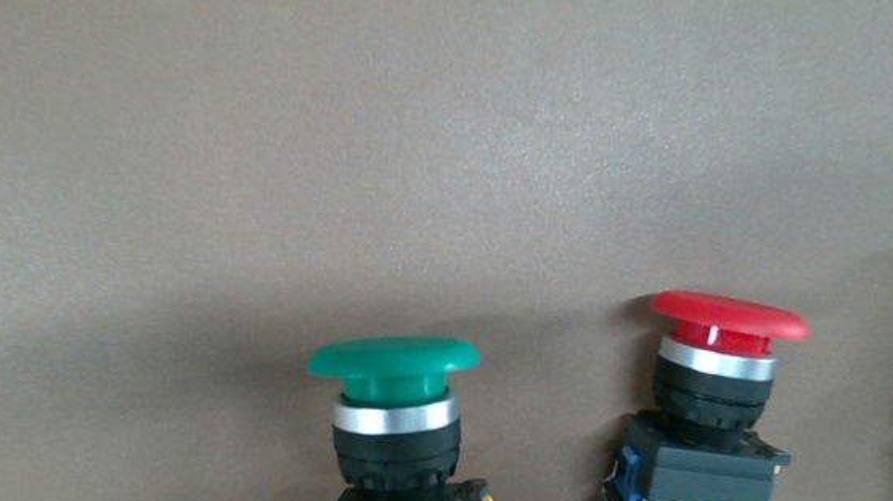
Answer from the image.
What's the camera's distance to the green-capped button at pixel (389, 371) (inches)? 5.3
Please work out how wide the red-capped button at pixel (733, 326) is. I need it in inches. 0.6
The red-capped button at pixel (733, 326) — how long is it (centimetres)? 3.4
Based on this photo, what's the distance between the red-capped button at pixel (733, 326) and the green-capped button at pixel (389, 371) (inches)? 3.3
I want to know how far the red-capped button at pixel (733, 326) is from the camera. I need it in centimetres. 15.2
